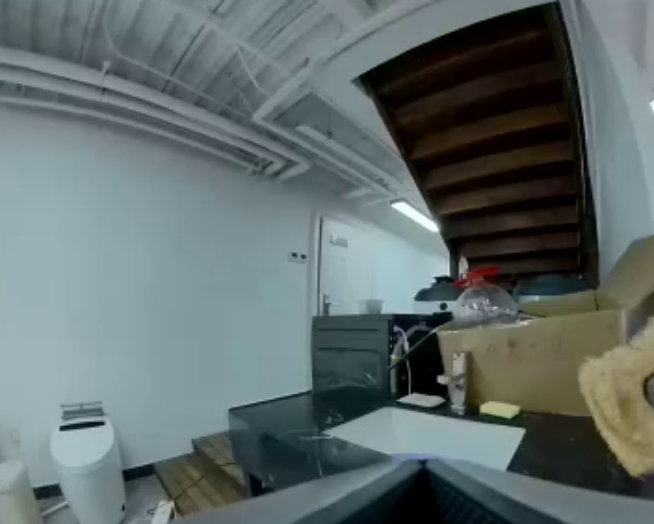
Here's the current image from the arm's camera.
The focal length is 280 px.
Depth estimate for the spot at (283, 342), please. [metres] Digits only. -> 2.83
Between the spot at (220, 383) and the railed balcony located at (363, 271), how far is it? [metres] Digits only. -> No railed balcony in this image
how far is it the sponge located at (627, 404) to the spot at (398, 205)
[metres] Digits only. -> 3.64
